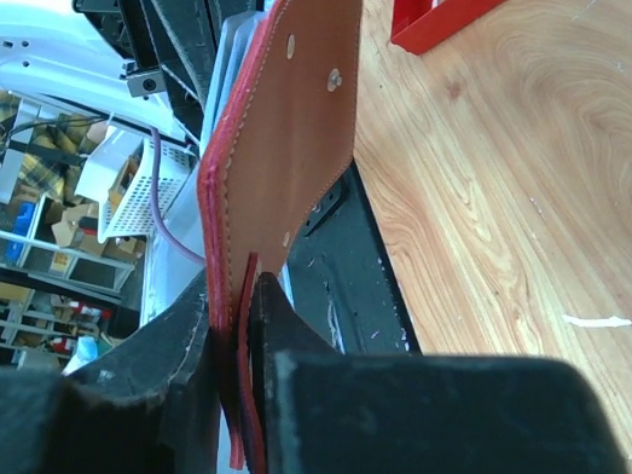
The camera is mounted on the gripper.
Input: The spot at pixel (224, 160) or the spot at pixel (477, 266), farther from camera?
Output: the spot at pixel (477, 266)
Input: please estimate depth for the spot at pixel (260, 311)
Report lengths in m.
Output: 0.11 m
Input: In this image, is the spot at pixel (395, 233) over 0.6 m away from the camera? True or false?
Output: false
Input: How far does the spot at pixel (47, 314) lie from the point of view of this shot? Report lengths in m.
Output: 4.46 m
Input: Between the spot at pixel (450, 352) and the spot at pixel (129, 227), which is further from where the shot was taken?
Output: the spot at pixel (129, 227)
